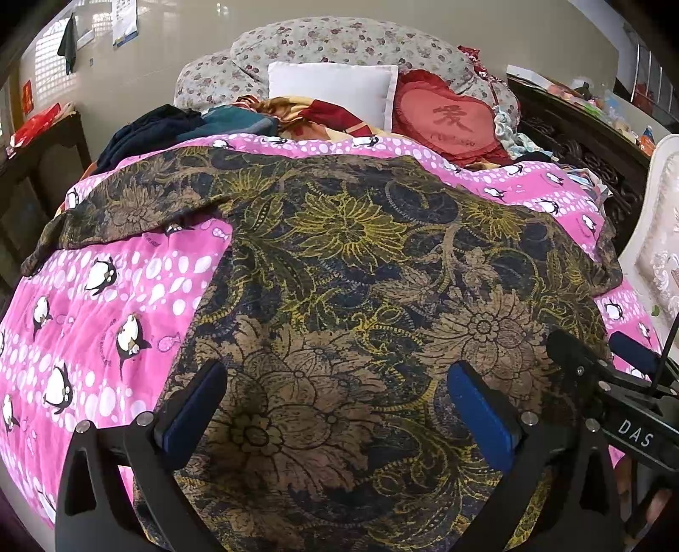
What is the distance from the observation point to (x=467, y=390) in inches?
3.50

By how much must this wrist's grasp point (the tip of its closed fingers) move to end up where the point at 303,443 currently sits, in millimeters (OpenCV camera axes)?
(-21, 65, 14)

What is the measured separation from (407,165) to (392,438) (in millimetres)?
322

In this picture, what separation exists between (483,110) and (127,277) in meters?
0.973

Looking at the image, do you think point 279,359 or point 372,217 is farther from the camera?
point 372,217

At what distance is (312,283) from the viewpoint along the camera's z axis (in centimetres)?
21.2

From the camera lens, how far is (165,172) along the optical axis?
24.4 centimetres

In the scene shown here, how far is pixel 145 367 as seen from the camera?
5.83 inches

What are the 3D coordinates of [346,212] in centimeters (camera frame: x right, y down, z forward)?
(0.8, -7.0, 24.4)

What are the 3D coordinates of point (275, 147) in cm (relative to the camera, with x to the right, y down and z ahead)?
(-11.7, -25.9, 43.4)

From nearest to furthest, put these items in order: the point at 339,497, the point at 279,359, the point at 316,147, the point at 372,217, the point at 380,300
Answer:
the point at 339,497 < the point at 279,359 < the point at 380,300 < the point at 372,217 < the point at 316,147

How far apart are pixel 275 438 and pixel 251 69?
98.3cm

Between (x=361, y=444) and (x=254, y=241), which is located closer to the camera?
(x=361, y=444)

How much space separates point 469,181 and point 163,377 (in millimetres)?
584

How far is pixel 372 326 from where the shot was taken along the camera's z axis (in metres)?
0.200

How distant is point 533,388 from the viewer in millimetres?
166

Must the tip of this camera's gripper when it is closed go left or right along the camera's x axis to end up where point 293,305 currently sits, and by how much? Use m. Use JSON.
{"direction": "left", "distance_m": 0.034}

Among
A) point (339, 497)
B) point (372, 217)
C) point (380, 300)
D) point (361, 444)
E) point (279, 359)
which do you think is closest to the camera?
point (339, 497)

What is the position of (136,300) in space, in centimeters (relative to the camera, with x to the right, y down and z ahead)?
(-18.5, 1.4, 18.9)

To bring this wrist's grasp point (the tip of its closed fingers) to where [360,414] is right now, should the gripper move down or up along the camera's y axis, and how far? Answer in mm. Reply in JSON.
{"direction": "down", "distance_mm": 51}

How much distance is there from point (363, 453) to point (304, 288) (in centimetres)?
13.1

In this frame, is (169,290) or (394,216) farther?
(394,216)

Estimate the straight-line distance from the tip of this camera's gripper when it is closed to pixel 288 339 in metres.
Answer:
0.066

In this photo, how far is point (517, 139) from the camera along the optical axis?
668 millimetres

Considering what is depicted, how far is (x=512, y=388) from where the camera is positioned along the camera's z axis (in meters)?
0.169

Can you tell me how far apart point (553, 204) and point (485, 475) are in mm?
524

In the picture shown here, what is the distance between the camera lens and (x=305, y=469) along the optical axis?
0.133 metres
